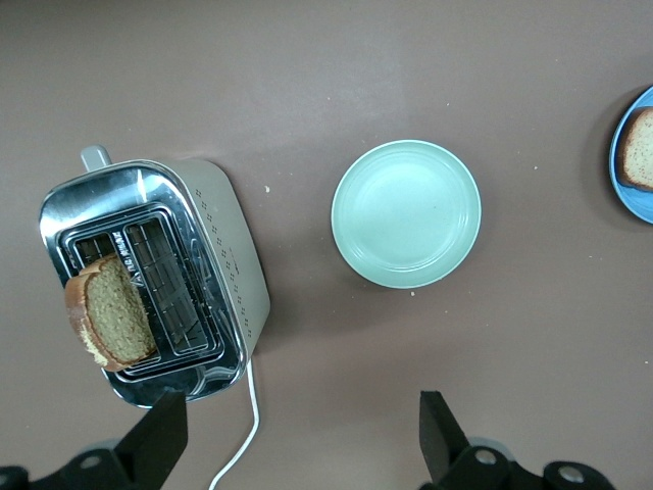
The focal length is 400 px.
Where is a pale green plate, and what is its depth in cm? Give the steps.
Location: (406, 203)
Edge pixels: (352, 268), (459, 161)
Size in pixels = √((459 − 352)² + (268 − 161)²) = 151 px
Real size ≈ 19.8 cm
Depth = focal length × real size ÷ size in pixels = 400 × 19.8 ÷ 151 = 52.5 cm
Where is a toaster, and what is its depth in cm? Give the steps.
Location: (168, 214)
Edge pixels: (117, 163), (210, 394)
Size in pixels = √((210 − 117)² + (394 − 163)²) = 249 px
Real size ≈ 24.3 cm
Depth = focal length × real size ÷ size in pixels = 400 × 24.3 ÷ 249 = 39.0 cm
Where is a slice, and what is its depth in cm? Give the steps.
Location: (107, 315)
Edge pixels: (84, 268), (132, 363)
Size in pixels = √((132 − 84)² + (363 − 268)²) = 106 px
Real size ≈ 10.0 cm
Depth = focal length × real size ÷ size in pixels = 400 × 10.0 ÷ 106 = 37.7 cm
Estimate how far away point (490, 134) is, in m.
0.524
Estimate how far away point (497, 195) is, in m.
0.542
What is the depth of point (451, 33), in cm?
49.6
